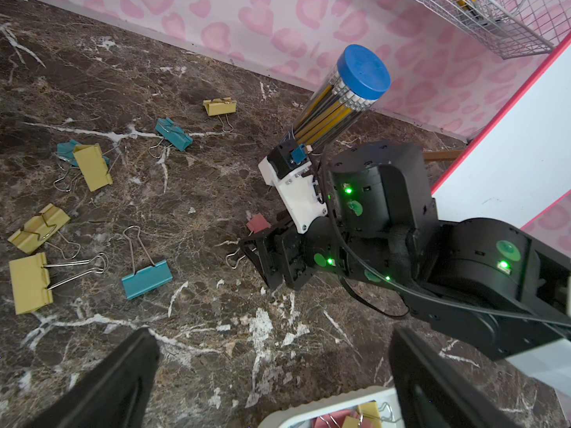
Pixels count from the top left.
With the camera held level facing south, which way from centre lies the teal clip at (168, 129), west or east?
East.

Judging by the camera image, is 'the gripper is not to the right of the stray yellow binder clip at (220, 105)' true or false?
False.

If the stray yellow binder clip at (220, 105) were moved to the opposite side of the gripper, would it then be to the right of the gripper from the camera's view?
Yes.

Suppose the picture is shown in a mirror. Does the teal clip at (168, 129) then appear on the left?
No.

